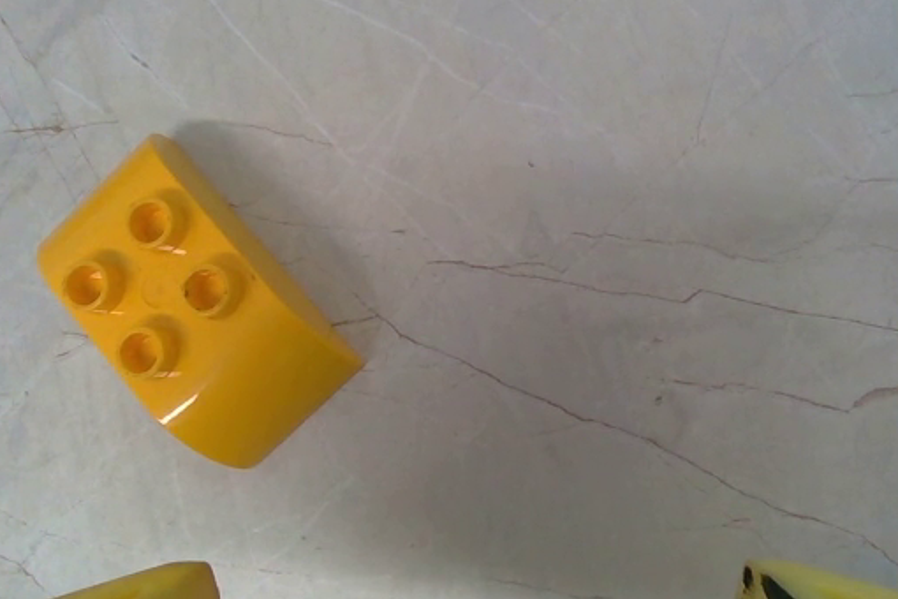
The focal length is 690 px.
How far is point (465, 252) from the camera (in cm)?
13.5
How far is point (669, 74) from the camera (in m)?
0.13
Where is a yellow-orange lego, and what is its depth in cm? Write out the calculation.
Location: (189, 307)
Opposite edges: (92, 195), (292, 429)
Apparent span = sqrt((292 - 92)**2 + (429 - 195)**2) = 308 px
Physical span ~ 5.8 cm
Depth = focal length * physical span / apparent span = 690 * 5.8 / 308 = 13.0 cm
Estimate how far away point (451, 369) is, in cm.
13.5
